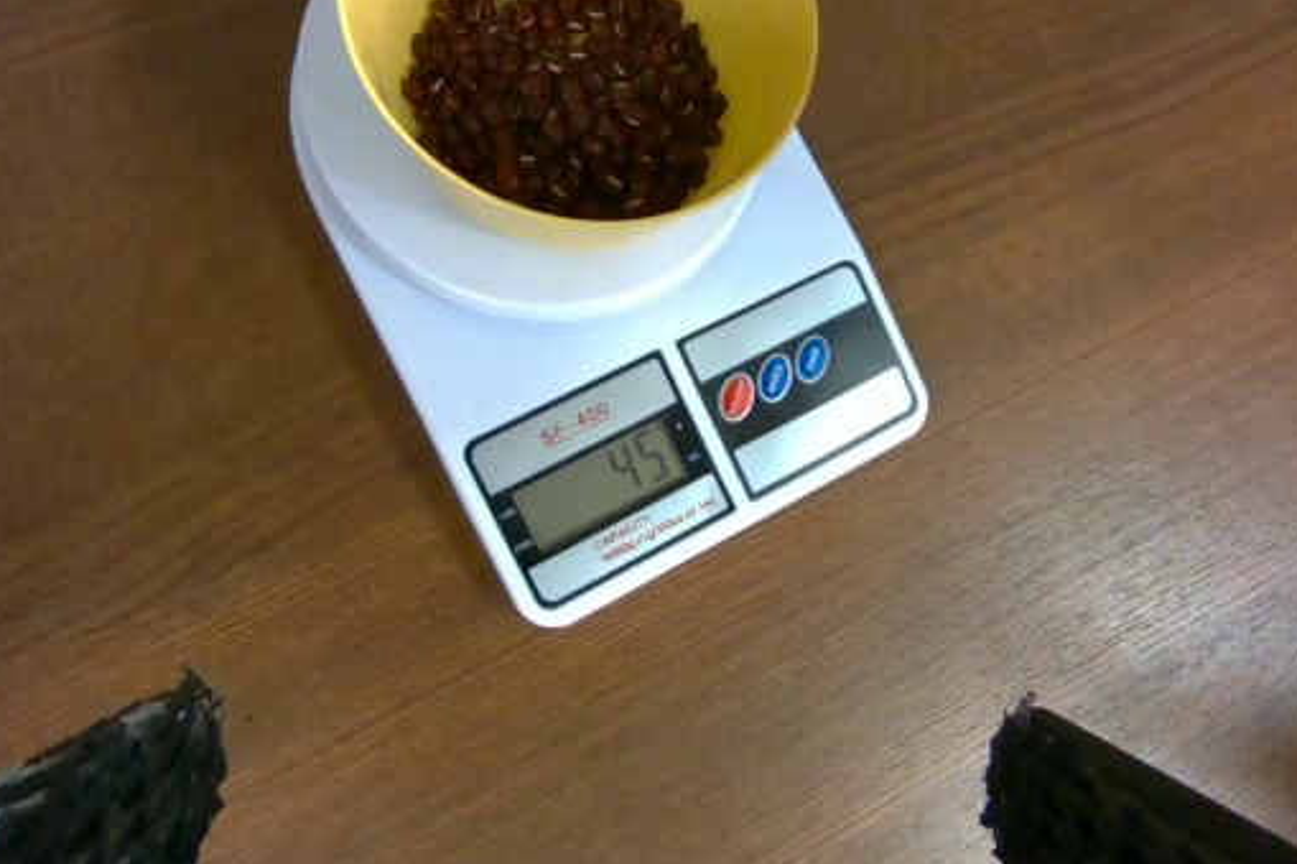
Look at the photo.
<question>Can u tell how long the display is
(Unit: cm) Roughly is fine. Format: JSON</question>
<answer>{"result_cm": 5}</answer>
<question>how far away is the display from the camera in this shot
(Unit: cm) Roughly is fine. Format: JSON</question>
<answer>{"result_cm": 25}</answer>
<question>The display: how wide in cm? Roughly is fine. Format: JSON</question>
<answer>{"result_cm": 2}</answer>
